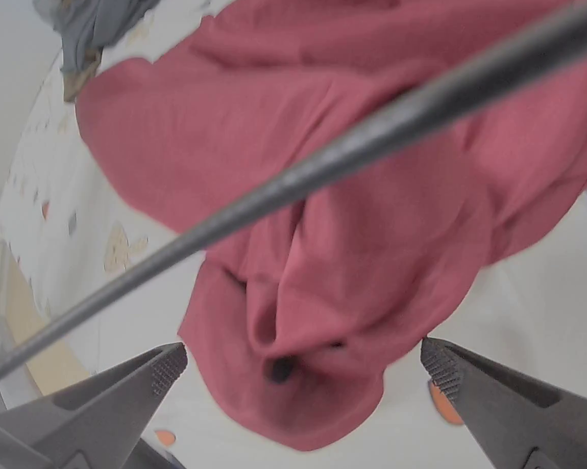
Prompt: Could you estimate how far the spot at pixel 329,59 is from the camera (cm)? Number only.
Response: 14.0

Prompt: Which is at a greater distance from the camera, the spot at pixel 92,264 or the spot at pixel 420,446?
Response: spot at pixel 92,264

Prompt: How far is the spot at pixel 192,386 away from the spot at pixel 525,246 (cm)? Number only.
Response: 26.3

Prompt: dist the spot at pixel 92,264 to the spot at pixel 113,20 (cm)? Number only.
Response: 44.5

Prompt: How much distance separates the camera from the spot at pixel 144,392 (cm)? Number only.
Response: 7.0

Prompt: From the camera's viewpoint, is the spot at pixel 113,20 closer in than the spot at pixel 192,386? True or false?
Response: false

Prompt: Could you tell me how far apart the spot at pixel 144,392 and the spot at pixel 420,446 really are (cm)? Number only.
Response: 16.4

Prompt: Let me know the depth of the spot at pixel 525,246. Report lengths in cm. Number only.
Response: 12.1

